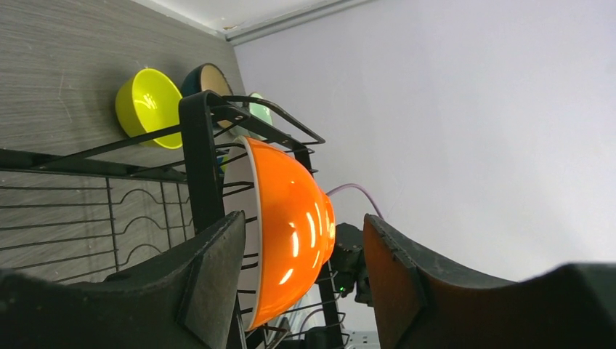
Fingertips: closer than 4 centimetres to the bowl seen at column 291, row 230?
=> yes
